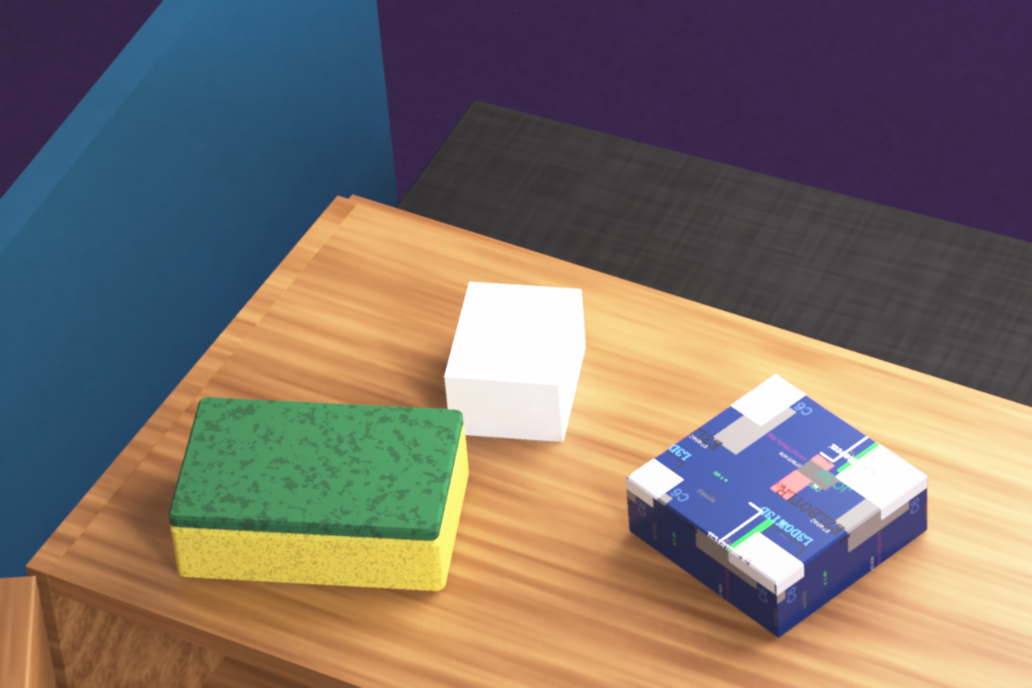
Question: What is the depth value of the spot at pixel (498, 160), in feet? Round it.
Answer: 8 feet.

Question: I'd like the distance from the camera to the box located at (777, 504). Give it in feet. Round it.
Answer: 5 feet.

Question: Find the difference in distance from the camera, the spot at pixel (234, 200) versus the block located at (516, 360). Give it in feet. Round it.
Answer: 2 feet.

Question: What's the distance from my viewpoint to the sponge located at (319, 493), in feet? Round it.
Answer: 5 feet.

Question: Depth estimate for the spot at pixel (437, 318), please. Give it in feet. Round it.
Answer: 6 feet.

